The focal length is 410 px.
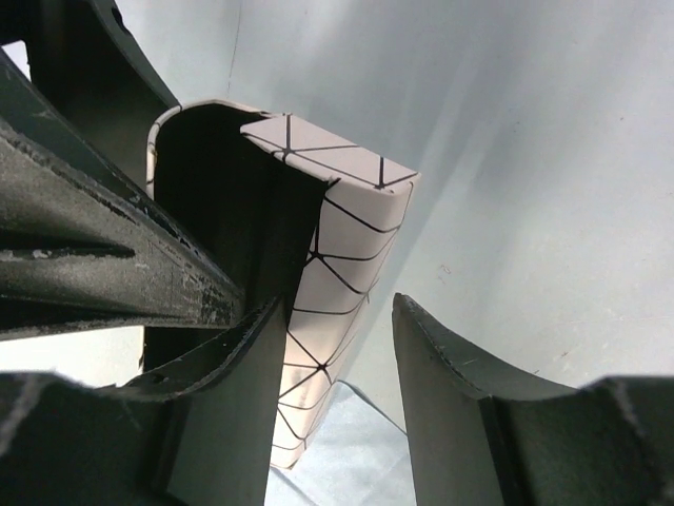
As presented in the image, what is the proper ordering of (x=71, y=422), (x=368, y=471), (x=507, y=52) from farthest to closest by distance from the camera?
(x=368, y=471) → (x=507, y=52) → (x=71, y=422)

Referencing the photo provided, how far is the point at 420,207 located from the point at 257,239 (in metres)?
0.083

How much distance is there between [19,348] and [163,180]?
0.299 meters

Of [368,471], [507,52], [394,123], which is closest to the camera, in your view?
[507,52]

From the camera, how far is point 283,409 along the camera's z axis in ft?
0.506

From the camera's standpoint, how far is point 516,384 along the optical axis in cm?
6.9

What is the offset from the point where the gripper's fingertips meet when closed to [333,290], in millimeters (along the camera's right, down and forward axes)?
(0, -3, -20)

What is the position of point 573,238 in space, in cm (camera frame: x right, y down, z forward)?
(9.3, -0.2, 16.2)

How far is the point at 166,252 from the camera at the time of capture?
10.6 cm

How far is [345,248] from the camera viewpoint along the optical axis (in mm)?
121

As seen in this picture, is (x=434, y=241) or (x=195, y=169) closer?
(x=195, y=169)

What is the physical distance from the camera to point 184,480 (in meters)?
0.061

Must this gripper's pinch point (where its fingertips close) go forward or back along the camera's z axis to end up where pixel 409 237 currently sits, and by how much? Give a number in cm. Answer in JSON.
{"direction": "forward", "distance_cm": 3.8}

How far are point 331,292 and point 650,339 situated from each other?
0.418 ft

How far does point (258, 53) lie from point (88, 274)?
5.69 inches

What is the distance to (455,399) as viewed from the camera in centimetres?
6.8

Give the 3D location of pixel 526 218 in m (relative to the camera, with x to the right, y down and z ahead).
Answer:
(0.077, -0.011, 0.168)

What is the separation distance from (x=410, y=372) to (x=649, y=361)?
0.367 feet

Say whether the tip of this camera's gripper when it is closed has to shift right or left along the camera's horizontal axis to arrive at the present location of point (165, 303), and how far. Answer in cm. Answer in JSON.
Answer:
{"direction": "left", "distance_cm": 4.7}

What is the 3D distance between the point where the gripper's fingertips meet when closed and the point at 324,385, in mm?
35

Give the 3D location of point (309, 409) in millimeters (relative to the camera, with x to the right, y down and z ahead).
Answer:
(-11, 62, 155)

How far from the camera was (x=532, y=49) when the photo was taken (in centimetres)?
15.8

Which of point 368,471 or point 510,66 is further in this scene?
point 368,471

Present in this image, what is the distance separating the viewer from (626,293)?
0.157m

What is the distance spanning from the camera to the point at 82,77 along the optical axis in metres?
0.138

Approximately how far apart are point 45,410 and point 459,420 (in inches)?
2.20

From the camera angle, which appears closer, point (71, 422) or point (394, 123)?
point (71, 422)
